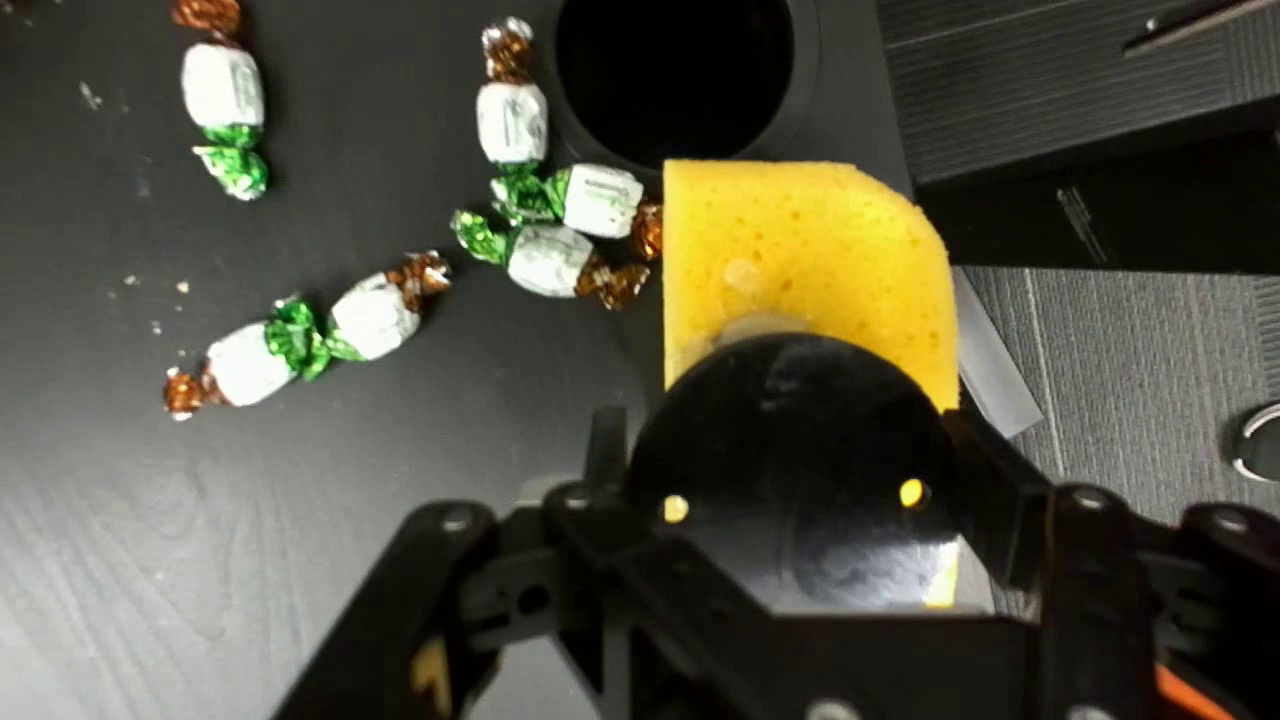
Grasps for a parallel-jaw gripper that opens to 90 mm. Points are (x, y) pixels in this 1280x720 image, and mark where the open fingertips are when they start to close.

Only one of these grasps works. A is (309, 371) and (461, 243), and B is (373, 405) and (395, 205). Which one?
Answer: B

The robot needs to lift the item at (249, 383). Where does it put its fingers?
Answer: [[282, 267], [346, 401]]

